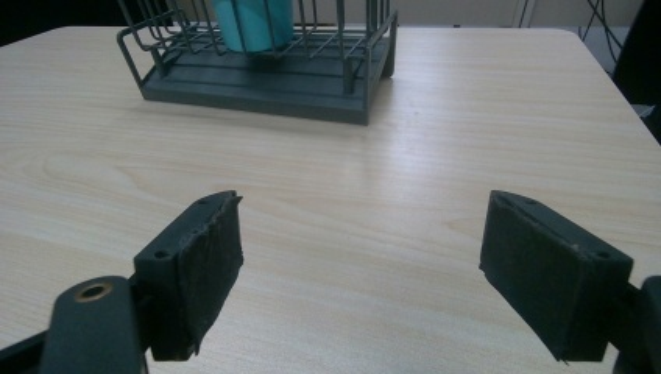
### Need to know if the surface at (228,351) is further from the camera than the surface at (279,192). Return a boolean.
False

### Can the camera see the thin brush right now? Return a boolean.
False

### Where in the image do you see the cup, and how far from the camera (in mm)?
(254,24), 257 millimetres

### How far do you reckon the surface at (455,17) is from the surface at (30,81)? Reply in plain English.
1535 millimetres or so.

